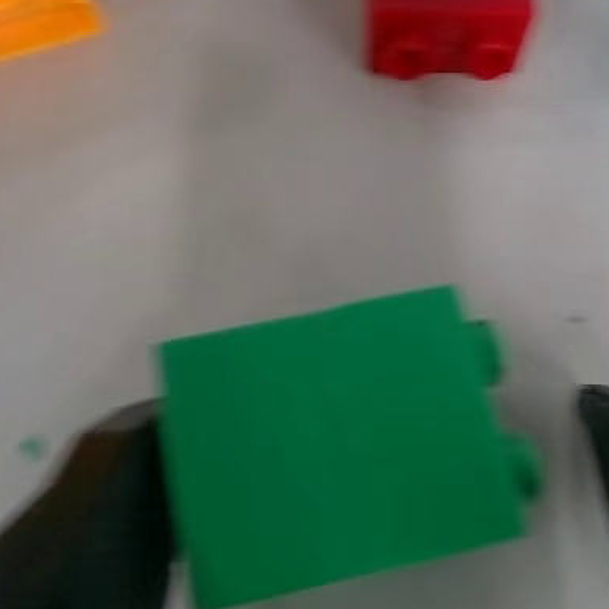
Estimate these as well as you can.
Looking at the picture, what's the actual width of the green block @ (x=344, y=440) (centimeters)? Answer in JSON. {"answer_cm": 4.4}
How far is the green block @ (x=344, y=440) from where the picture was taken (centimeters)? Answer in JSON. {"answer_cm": 8.1}
